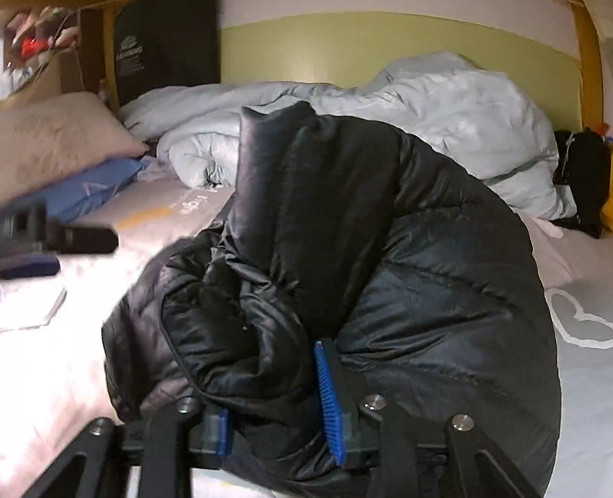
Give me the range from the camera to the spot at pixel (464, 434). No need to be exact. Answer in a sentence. The camera is separated from the spot at pixel (464, 434) by 6 centimeters.
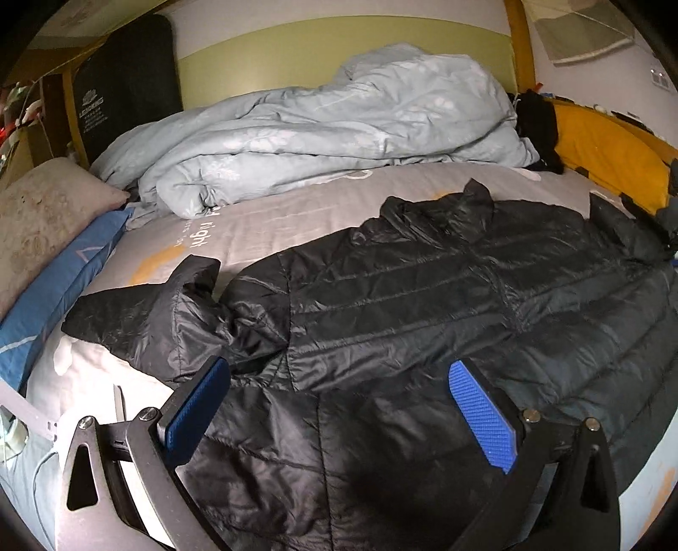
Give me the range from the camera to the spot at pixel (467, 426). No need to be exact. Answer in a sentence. The camera is separated from the spot at pixel (467, 426) by 11 centimeters.
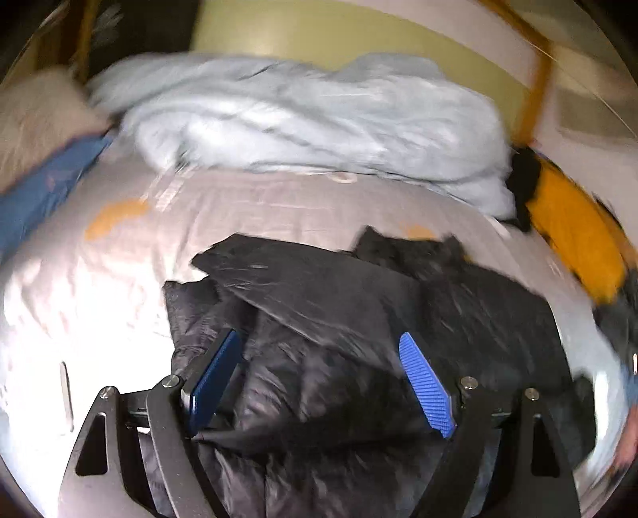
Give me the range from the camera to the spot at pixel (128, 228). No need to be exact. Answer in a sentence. The camera is separated from the spot at pixel (128, 228) by 31 centimeters.
